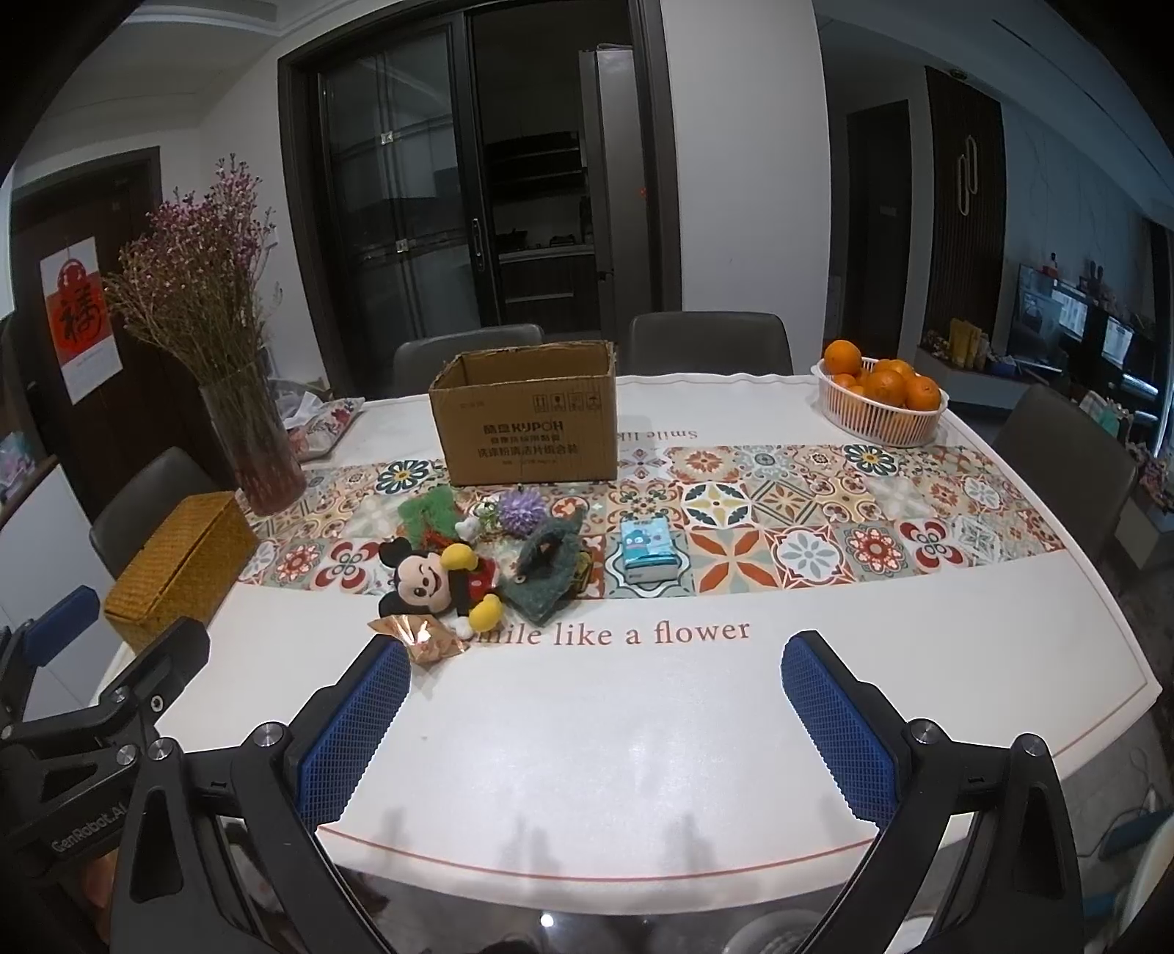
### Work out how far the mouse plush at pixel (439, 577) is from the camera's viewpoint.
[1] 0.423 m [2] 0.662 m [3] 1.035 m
[1]

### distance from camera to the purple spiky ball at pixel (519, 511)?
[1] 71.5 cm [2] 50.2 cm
[2]

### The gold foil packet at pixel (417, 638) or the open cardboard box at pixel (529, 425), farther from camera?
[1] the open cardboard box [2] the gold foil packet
[1]

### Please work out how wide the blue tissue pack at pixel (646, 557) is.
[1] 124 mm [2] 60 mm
[2]

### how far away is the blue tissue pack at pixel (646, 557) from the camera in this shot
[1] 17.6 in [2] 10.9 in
[1]

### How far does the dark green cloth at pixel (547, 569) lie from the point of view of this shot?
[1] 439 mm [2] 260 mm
[1]

